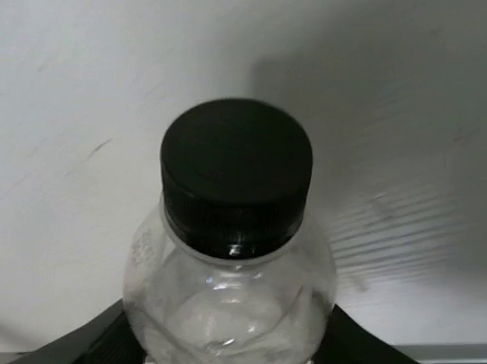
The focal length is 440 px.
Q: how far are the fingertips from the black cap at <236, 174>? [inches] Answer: Roughly 3.1 in.
